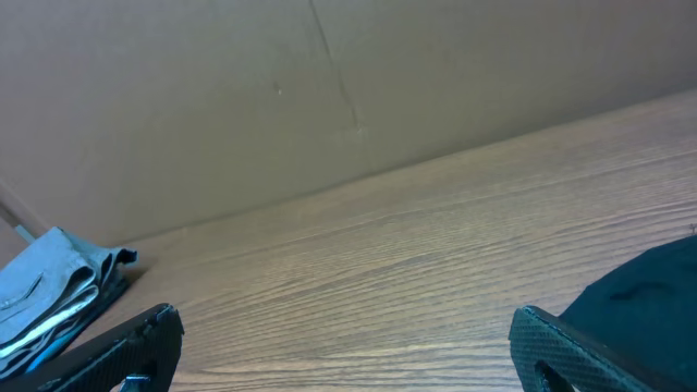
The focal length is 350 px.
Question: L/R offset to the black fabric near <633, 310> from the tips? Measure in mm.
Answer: Right 205 mm

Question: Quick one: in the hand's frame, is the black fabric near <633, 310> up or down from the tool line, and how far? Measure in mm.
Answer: Down 108 mm

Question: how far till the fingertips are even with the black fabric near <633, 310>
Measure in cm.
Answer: 12.2 cm

